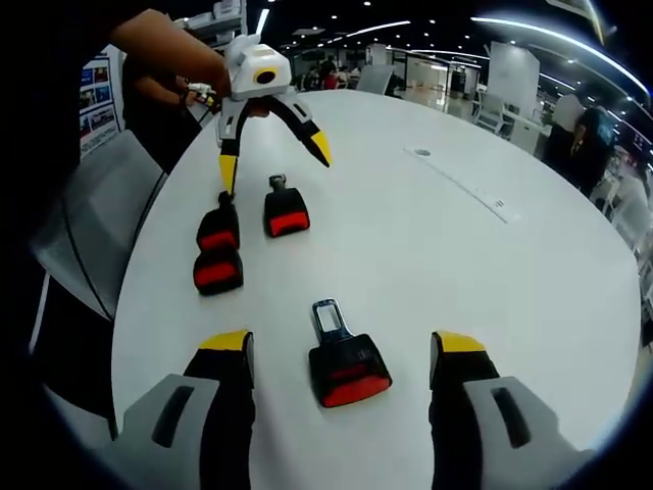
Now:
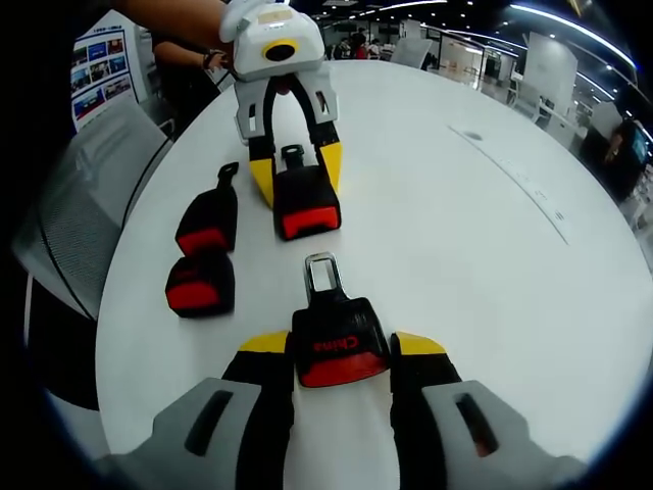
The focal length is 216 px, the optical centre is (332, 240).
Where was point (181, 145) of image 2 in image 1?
[175, 176]
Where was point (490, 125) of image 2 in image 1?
[441, 138]
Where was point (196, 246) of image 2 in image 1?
[213, 245]
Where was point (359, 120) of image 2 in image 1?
hidden
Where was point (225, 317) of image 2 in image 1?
[238, 292]
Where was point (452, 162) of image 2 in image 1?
[400, 175]
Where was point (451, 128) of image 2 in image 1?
[403, 147]
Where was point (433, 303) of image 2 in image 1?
[384, 267]
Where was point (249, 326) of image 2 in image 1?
[256, 294]
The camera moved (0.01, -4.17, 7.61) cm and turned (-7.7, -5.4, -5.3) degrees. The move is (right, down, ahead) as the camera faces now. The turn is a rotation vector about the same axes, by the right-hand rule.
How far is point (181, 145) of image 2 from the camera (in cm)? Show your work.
In image 1: (175, 176)
Lens distortion: too large to triangulate
Depth ≈ 37.7 cm
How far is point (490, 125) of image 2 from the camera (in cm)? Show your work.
In image 1: (441, 138)
Lens distortion: too large to triangulate
Depth ≈ 37.2 cm
